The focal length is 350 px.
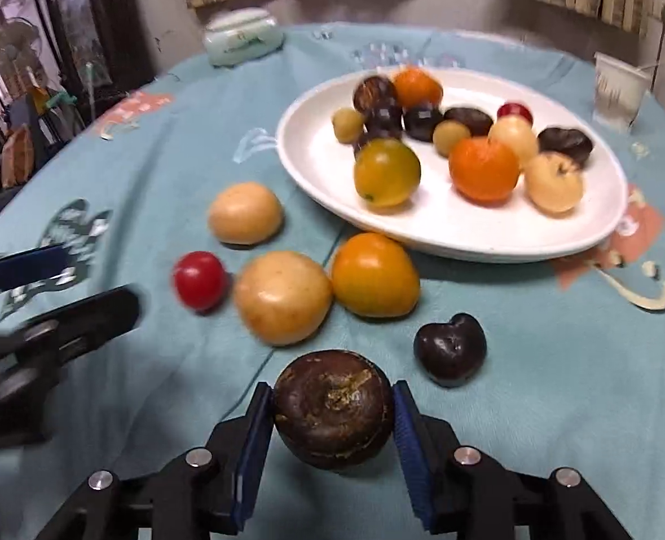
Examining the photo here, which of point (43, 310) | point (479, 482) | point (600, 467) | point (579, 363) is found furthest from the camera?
point (43, 310)

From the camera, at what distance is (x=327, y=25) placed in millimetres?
588

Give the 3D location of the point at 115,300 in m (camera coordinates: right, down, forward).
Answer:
(-0.081, 0.010, 0.111)

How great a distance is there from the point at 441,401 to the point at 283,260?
3.71 inches

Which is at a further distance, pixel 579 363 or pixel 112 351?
pixel 112 351

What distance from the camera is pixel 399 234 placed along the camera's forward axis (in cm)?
15.4

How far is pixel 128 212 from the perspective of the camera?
9.94 inches

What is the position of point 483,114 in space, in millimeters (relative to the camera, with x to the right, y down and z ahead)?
(120, -128, 242)

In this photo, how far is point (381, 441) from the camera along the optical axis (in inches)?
4.02

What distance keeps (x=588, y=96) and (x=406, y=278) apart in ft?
1.469

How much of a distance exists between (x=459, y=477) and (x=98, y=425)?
17.4 centimetres

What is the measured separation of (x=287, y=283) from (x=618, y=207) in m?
0.200

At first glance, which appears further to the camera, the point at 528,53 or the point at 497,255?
the point at 528,53

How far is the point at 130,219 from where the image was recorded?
247mm

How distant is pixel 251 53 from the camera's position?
48.4 cm

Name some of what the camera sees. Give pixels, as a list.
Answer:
- dark cabinet (79,20)

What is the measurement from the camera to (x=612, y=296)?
14.6cm

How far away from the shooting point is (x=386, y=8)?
882mm
